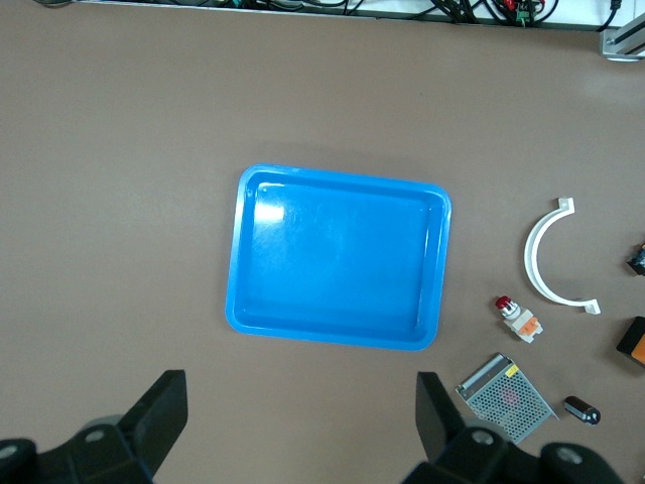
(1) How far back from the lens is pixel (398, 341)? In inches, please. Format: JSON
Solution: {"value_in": 24.4}
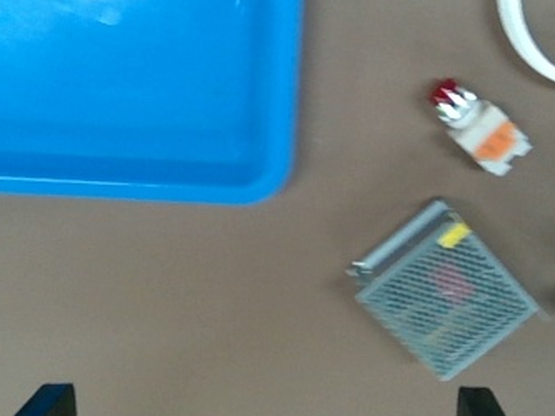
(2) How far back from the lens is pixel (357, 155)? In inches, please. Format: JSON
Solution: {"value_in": 19.8}
